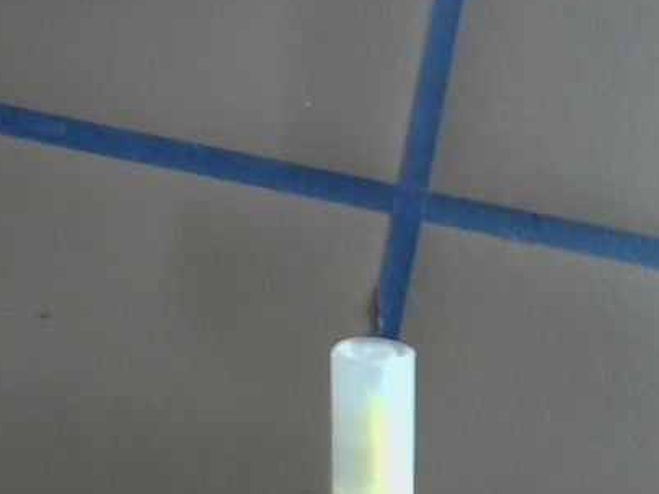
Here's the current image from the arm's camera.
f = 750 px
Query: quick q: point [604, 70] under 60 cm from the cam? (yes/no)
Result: Yes
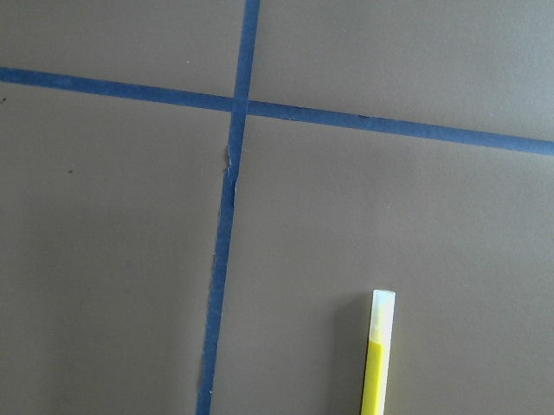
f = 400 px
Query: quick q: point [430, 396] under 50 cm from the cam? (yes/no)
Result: Yes
